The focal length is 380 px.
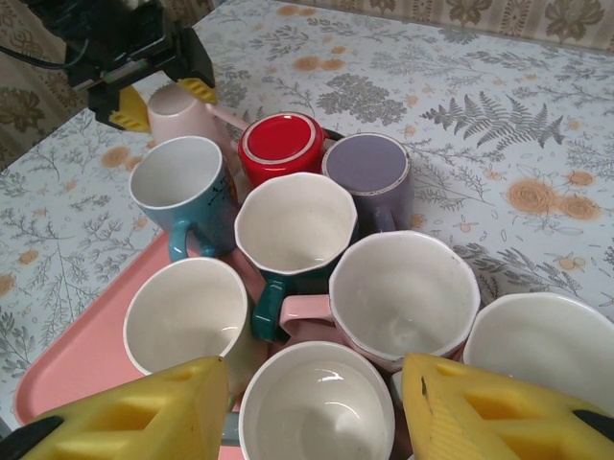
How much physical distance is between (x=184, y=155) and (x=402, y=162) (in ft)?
0.635

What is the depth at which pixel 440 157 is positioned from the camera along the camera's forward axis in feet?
1.375

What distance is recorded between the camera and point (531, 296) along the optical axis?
201mm

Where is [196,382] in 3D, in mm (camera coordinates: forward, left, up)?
(75, 23, -31)

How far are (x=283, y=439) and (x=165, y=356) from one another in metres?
0.102

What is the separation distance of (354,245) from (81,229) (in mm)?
359

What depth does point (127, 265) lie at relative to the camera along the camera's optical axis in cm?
39.6

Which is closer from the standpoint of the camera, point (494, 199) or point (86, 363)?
point (86, 363)

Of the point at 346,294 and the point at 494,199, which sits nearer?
the point at 346,294

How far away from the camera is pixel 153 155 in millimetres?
332

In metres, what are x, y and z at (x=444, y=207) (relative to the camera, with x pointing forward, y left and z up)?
(0.380, -0.137, 0.023)

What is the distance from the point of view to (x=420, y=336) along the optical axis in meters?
0.260

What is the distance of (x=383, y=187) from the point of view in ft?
0.974

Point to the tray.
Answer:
(77,356)

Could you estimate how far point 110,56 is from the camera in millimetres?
298

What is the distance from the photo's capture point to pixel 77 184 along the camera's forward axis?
0.482m

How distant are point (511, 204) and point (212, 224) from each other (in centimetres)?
29.0

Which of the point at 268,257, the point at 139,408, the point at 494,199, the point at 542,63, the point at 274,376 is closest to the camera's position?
the point at 139,408
